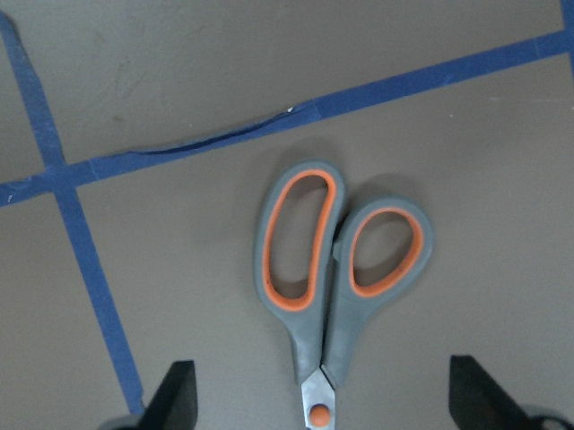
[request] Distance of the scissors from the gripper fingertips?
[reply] 34 mm.
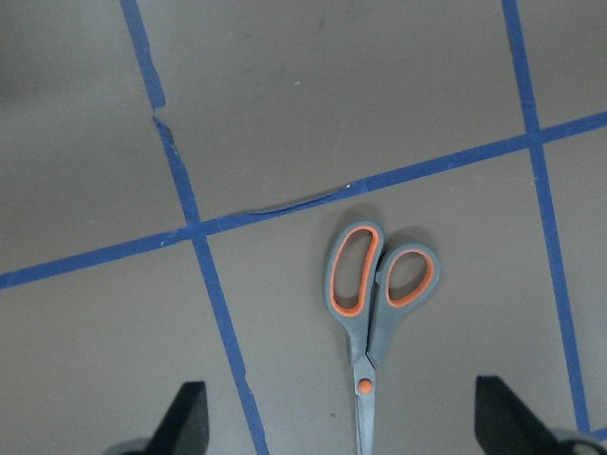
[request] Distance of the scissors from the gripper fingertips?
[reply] 153 mm.
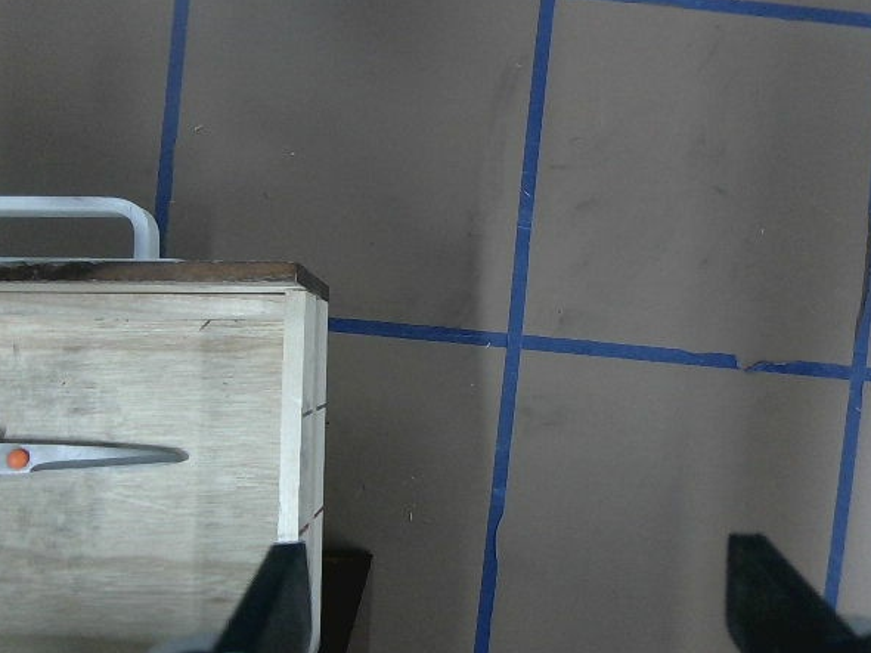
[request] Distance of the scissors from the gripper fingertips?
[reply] 299 mm.
